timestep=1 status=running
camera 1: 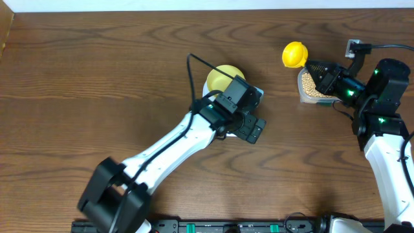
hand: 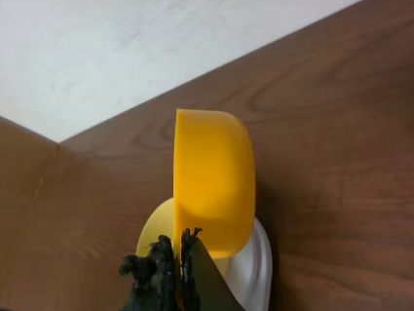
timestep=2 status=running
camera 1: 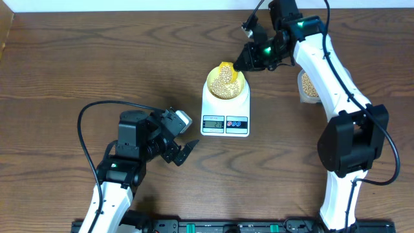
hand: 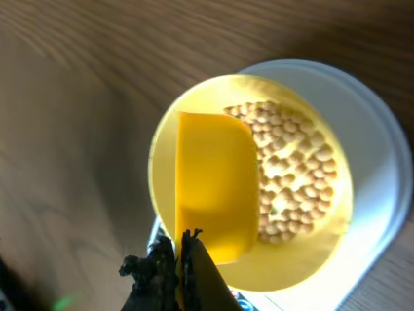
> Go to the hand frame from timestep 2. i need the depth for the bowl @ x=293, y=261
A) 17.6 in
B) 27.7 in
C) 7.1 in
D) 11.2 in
C
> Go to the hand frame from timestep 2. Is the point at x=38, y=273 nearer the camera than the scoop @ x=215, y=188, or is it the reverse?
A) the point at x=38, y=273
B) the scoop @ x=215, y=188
B
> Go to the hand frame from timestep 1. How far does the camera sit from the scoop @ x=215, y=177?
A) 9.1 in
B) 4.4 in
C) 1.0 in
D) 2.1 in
B
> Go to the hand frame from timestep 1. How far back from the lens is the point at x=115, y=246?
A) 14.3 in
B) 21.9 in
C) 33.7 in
B
